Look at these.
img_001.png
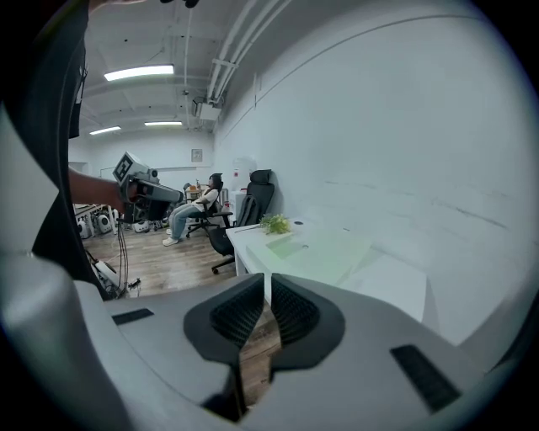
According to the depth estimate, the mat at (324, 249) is 0.55 m from the camera.
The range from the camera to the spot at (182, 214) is 1.78 m.
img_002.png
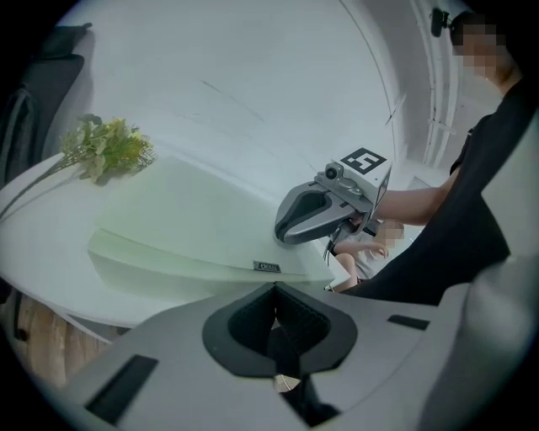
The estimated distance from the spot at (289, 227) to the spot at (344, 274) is 0.44 m.
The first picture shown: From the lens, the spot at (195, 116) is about 2.89 m away.
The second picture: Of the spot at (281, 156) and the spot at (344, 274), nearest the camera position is the spot at (344, 274).
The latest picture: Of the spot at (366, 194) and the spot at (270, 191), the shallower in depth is the spot at (366, 194).
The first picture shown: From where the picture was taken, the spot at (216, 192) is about 2.12 m away.
